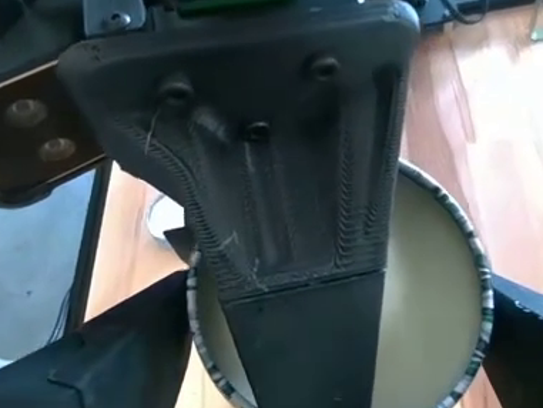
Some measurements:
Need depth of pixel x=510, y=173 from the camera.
Approx. 434 mm
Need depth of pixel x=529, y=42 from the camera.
Approx. 494 mm
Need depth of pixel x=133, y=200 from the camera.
Approx. 545 mm
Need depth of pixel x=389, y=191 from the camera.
Approx. 78 mm
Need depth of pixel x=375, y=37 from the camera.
Approx. 70 mm
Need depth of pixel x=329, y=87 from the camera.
Approx. 75 mm
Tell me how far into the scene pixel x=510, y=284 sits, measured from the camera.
Approx. 93 mm
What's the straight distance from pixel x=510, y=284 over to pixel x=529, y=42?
Approx. 503 mm
